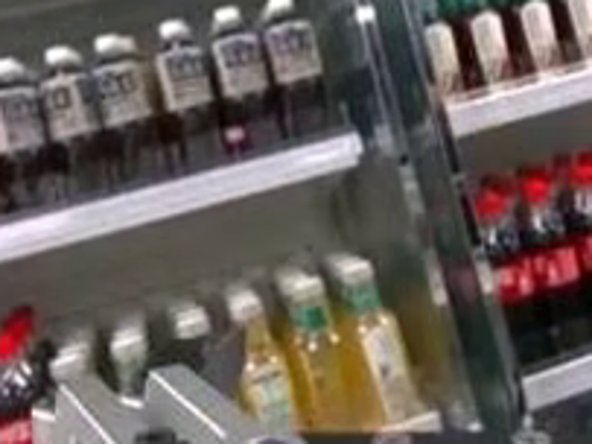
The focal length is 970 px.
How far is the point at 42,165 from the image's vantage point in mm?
1184

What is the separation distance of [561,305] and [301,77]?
448 mm

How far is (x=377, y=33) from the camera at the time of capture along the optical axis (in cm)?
110.5

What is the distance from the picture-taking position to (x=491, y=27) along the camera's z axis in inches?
49.41

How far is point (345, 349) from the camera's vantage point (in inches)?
47.83

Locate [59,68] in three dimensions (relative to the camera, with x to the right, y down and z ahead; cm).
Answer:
(-28.3, -18.7, 117.9)

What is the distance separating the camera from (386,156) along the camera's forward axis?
1.134 meters

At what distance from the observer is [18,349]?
1.180 meters

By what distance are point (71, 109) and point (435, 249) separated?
46.7 cm

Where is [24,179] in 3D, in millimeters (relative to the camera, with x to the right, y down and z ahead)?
(-320, -54, 1180)

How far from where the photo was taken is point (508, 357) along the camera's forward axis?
3.693 feet

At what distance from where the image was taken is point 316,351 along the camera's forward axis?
1.207 m

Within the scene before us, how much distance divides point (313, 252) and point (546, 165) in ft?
1.308

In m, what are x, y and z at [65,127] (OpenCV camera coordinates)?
(-0.274, -0.117, 1.179)

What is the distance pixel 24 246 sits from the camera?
1155mm
